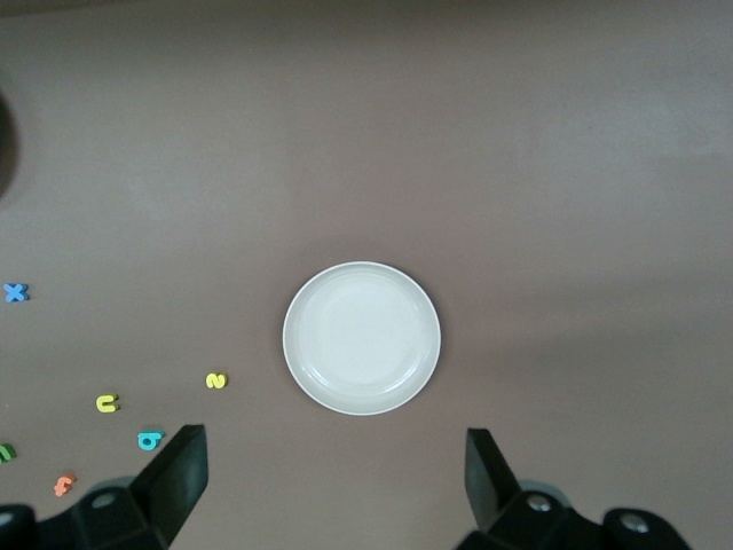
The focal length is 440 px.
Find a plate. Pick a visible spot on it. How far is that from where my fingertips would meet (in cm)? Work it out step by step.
Where the fingertips would meet: at (340, 438), depth ≈ 16.4 cm
Plate: at (362, 327), depth ≈ 57.4 cm
Forward = object depth - fingertip depth = 57.4 - 16.4 = 41.0 cm
Right of the fingertips ≈ 0.2 cm
Down from the fingertips ≈ 0.5 cm
Total distance = sqrt(forward^2 + right^2 + down^2) = sqrt(41.0^2 + 0.2^2 + 0.5^2) = 41.0 cm
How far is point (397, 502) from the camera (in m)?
0.605
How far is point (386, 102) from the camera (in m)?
0.541
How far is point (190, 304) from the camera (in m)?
0.580
